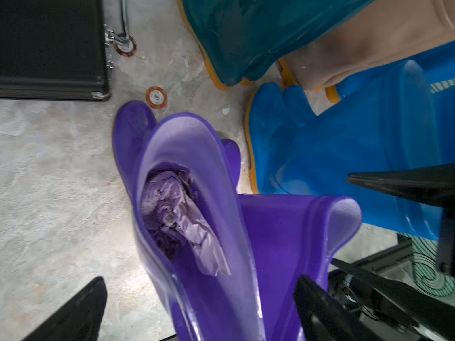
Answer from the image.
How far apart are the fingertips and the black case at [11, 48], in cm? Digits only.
35.2
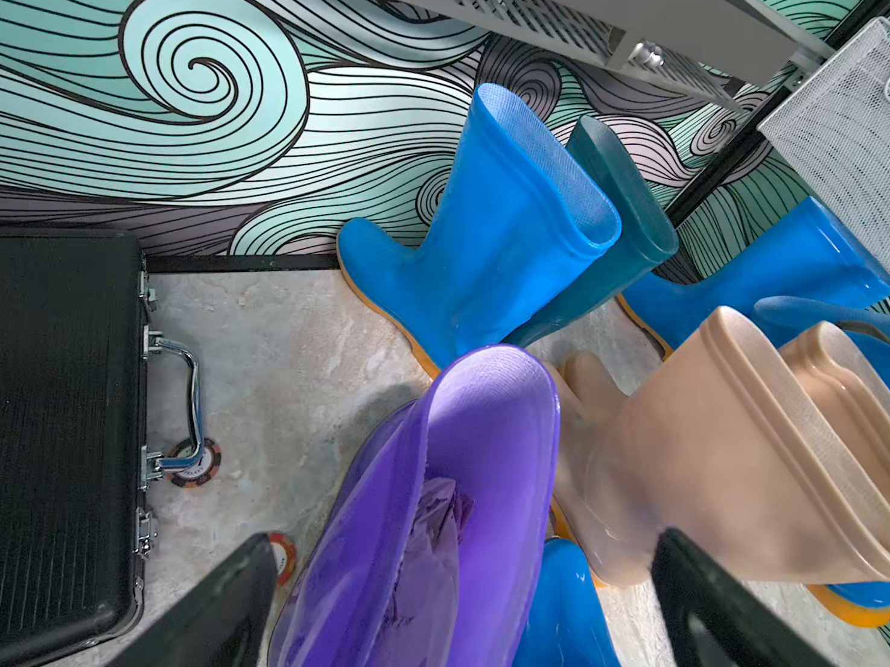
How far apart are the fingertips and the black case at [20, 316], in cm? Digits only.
39.0
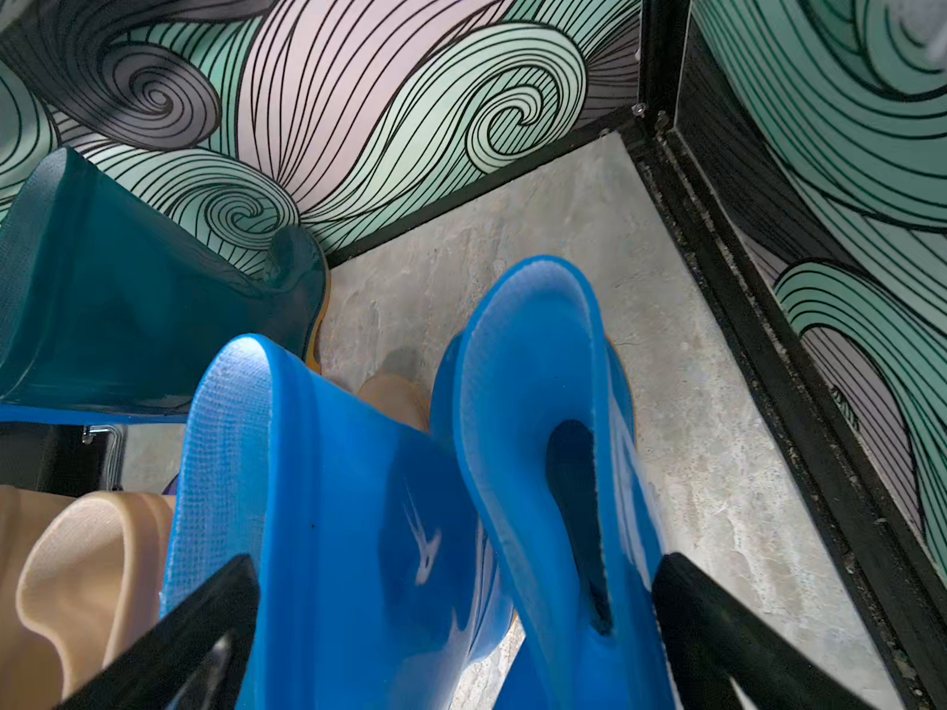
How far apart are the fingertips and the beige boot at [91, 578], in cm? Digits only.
14.6
